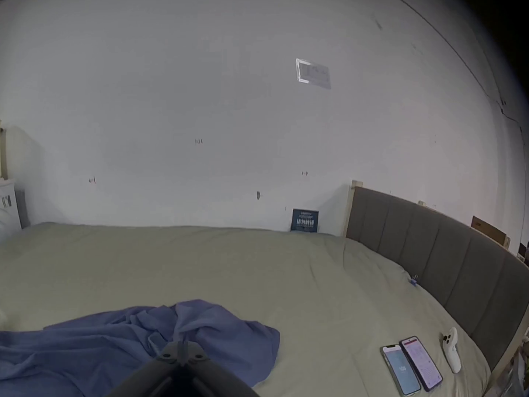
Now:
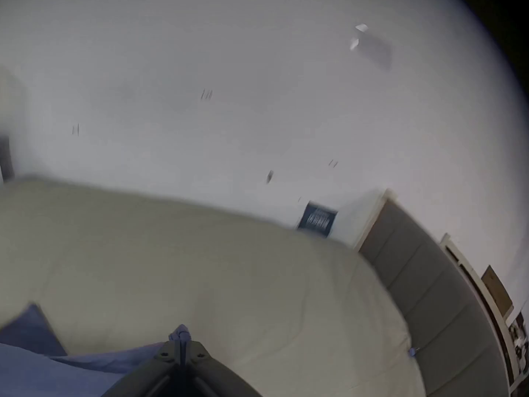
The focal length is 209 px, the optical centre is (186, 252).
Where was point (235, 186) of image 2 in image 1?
[232, 207]
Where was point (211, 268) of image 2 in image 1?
[231, 263]
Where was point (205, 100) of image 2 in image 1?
[197, 142]
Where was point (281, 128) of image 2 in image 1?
[258, 154]
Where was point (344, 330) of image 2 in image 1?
[352, 283]
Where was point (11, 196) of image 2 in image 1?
[30, 240]
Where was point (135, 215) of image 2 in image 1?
[155, 242]
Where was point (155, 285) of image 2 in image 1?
[192, 278]
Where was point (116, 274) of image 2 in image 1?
[156, 276]
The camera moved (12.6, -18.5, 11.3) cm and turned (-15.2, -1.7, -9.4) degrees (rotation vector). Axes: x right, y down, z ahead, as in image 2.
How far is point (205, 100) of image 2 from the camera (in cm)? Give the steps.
Match in image 1: (197, 142)
Lens distortion: too large to triangulate
Estimated depth ≈ 71.3 cm
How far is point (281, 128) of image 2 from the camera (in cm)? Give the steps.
Match in image 1: (258, 154)
Lens distortion: too large to triangulate
Estimated depth ≈ 71.4 cm
